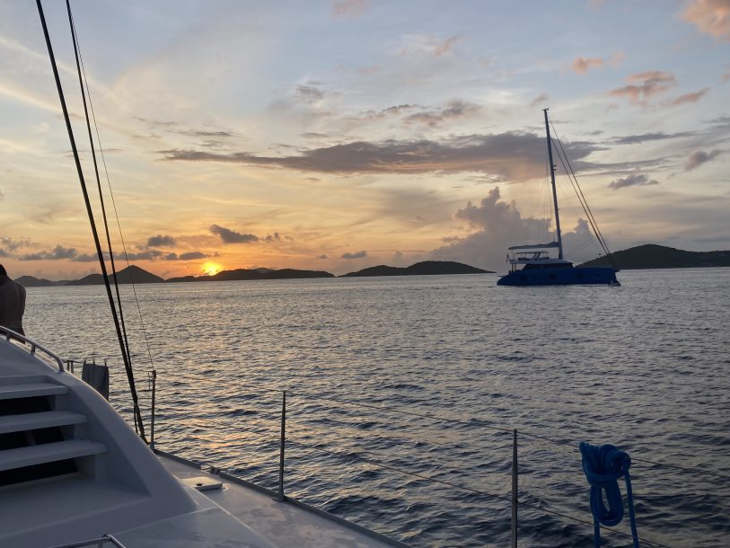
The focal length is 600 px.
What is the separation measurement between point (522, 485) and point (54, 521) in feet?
37.8

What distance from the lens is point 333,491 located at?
13.0m

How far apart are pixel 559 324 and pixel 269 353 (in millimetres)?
30129

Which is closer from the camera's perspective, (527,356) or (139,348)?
(527,356)

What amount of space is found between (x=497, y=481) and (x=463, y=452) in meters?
2.53

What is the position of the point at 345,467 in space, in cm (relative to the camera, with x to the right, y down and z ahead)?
(-50, 470, 1475)

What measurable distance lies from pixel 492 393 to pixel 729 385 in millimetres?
10304

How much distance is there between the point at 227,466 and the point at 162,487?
11.1 metres

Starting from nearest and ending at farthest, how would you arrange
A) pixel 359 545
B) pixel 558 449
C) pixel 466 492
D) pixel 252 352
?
pixel 359 545
pixel 466 492
pixel 558 449
pixel 252 352

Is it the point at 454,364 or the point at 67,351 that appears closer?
the point at 454,364

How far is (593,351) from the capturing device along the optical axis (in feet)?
129

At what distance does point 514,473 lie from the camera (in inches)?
191

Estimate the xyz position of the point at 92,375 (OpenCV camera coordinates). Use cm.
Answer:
(-394, 146, 848)

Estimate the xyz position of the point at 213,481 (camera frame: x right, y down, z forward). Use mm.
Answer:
(-1595, 2168, 6281)

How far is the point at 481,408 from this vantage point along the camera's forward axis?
22796 millimetres

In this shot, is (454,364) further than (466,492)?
Yes

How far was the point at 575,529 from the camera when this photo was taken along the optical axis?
11.3 m

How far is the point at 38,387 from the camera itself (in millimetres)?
4755

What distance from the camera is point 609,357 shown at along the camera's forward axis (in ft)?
119

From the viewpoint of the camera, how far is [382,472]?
14.4m

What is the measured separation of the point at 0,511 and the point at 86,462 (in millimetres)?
791

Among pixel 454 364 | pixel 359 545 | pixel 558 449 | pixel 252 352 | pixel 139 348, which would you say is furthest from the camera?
pixel 139 348

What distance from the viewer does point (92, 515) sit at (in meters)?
3.86
